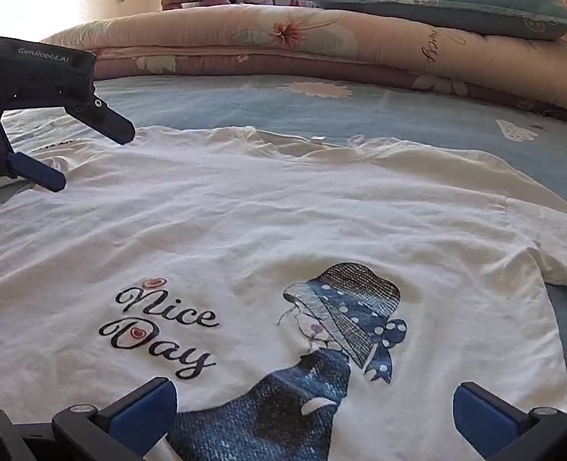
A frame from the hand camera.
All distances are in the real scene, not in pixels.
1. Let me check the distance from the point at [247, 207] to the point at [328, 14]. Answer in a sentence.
The real-world distance between the point at [247, 207] and the point at [328, 14] is approximately 77.5 cm.
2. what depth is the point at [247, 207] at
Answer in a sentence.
Seen from the camera, the point at [247, 207] lies at a depth of 33.8 cm.
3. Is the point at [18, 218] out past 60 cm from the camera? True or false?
False
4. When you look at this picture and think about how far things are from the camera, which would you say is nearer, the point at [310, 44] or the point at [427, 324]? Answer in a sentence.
Of the point at [310, 44] and the point at [427, 324], the lower depth value goes to the point at [427, 324].
